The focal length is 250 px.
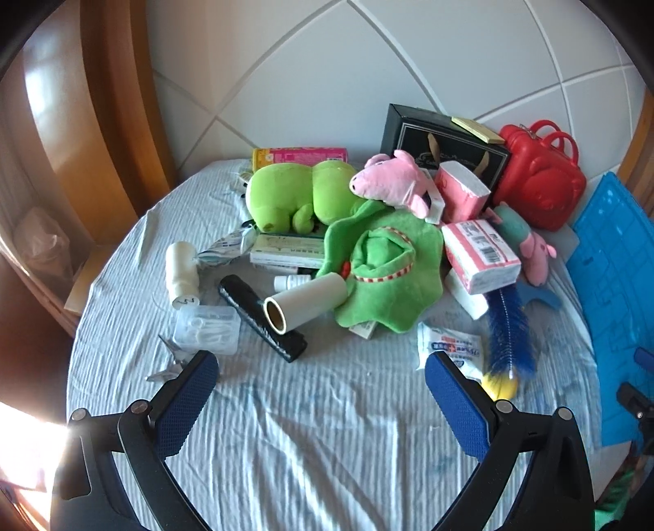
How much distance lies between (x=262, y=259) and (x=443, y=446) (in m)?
0.362

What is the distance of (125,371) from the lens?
271 millimetres

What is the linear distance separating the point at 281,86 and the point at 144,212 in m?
0.509

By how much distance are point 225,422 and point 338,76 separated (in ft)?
2.171

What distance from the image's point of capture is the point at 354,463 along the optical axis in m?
0.238

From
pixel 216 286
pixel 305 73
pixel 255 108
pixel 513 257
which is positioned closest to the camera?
pixel 513 257

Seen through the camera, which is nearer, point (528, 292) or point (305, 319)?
point (305, 319)

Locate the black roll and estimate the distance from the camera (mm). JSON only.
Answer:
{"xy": [262, 317], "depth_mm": 313}

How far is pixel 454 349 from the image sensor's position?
30.6 centimetres

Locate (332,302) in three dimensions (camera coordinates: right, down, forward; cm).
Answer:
(1.3, 2.9, 32.1)

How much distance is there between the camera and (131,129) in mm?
387

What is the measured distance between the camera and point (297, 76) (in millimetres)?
426

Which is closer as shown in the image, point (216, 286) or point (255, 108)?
point (216, 286)

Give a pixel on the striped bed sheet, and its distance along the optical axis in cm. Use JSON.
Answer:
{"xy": [311, 409], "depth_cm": 27.6}

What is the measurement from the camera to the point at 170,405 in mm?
68

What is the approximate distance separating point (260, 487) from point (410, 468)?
182 millimetres

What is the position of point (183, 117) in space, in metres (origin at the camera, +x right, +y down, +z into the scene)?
(-0.362, -0.421, 0.482)

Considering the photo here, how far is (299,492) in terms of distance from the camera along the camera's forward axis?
213mm

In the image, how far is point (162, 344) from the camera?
1.000 feet
